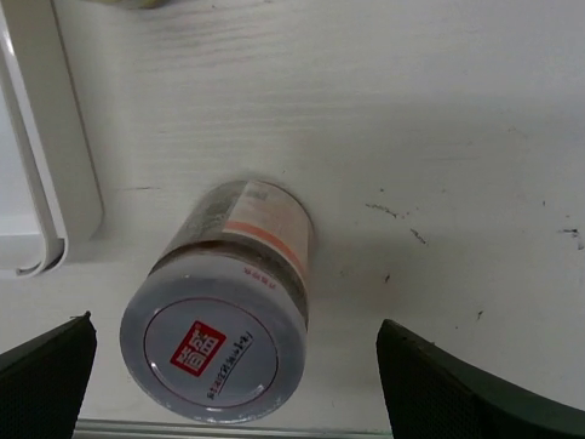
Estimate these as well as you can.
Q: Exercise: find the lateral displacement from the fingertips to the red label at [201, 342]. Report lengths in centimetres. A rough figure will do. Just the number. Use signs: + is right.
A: -1
